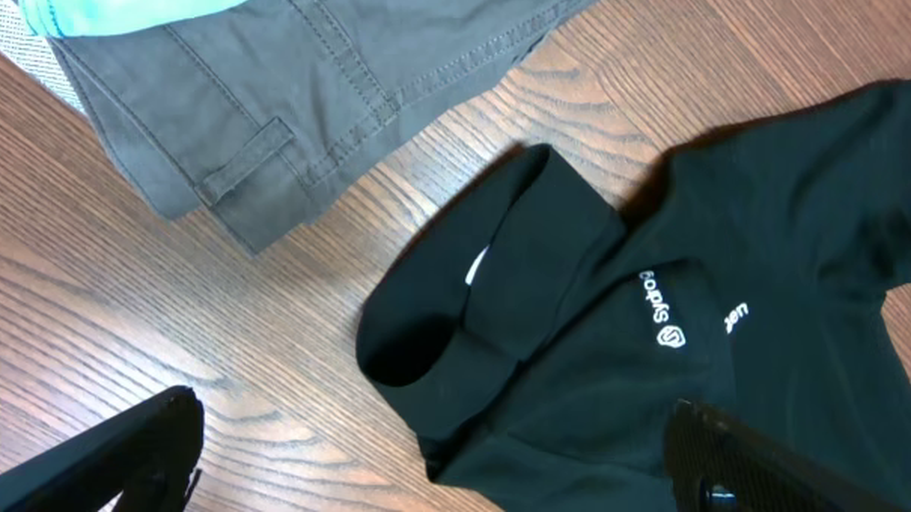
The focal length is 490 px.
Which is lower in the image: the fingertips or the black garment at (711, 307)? The fingertips.
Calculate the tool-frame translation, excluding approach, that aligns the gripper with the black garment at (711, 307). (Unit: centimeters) Right: 18.2 centimeters / down: 10.9 centimeters.
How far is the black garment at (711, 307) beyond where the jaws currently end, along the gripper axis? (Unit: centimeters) 20.1 centimeters.
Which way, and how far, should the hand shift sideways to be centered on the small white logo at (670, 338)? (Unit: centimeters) Right: 14.9 centimeters.
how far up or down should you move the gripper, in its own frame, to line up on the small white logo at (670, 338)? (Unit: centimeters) Down: 11.9 centimeters.
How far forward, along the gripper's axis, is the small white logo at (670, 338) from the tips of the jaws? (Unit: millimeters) 182 millimeters.
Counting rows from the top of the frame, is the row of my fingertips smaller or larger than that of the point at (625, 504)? Smaller.
